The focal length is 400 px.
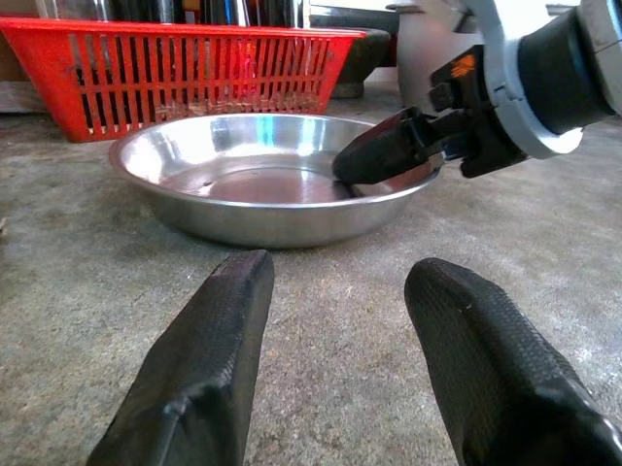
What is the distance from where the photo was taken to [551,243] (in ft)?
0.647

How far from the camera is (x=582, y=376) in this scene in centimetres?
12.1

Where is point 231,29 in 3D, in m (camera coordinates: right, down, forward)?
(-0.064, -0.158, 0.307)

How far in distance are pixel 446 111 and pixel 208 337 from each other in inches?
6.81

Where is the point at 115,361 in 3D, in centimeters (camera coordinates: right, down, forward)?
(-5.9, 3.8, 11.6)

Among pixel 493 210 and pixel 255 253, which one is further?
pixel 493 210

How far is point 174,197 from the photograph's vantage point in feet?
0.497

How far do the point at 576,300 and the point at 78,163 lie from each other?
291mm

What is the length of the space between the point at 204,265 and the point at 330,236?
0.178ft

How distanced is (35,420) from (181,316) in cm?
5.8

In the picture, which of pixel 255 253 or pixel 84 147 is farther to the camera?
pixel 84 147

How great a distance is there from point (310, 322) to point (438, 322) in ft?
0.193

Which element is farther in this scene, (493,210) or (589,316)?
(493,210)

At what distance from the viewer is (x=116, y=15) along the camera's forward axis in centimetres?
30.4

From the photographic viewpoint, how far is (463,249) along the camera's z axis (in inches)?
7.38

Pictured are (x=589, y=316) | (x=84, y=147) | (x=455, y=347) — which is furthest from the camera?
(x=84, y=147)

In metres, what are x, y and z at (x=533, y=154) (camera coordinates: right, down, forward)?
(0.096, -0.034, 0.173)

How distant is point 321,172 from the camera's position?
0.263 meters

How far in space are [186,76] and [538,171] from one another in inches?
11.36

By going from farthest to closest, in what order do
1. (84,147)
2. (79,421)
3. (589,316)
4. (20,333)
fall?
(84,147), (589,316), (20,333), (79,421)

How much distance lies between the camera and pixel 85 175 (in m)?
0.245

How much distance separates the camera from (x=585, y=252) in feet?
0.622

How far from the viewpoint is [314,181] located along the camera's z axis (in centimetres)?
25.0
